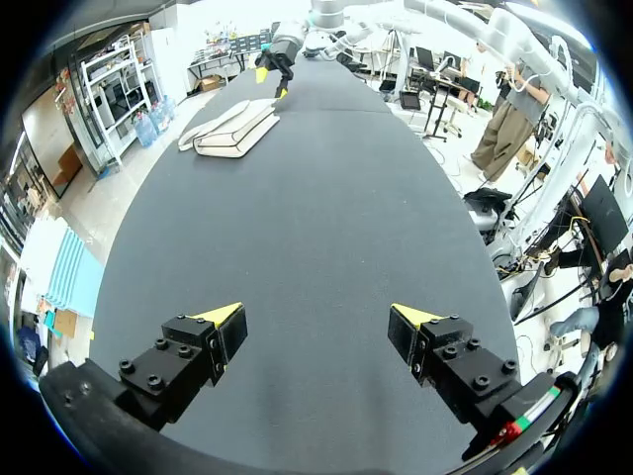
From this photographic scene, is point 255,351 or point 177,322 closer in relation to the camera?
point 177,322

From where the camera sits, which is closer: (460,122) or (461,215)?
(461,215)

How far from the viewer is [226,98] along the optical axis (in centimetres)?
69.8

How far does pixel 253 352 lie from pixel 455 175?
207.0 centimetres

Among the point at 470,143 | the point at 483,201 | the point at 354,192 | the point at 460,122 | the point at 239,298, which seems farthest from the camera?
the point at 460,122

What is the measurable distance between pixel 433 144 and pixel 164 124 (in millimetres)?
3791

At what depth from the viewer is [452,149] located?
1854mm

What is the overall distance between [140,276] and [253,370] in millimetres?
234

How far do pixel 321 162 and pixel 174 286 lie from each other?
328 mm

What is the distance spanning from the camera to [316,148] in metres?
0.411

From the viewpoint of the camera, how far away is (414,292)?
236 millimetres

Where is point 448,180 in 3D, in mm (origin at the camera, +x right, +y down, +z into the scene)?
(273, -114, 359)

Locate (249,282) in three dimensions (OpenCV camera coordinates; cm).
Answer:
(-8.2, 5.8, 24.7)

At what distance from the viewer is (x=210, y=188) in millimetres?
348

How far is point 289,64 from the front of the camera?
45.6cm

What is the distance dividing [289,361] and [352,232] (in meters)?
0.187

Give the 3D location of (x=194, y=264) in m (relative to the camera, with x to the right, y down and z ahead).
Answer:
(-0.172, 0.041, 0.259)

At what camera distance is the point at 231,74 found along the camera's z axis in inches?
139.40

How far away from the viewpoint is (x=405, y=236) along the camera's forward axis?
0.285m

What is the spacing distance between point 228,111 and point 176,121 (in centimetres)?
341.9

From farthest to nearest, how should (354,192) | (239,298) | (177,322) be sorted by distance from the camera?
1. (354,192)
2. (239,298)
3. (177,322)

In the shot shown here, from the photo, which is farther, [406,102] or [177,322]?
[406,102]

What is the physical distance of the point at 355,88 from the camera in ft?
2.333
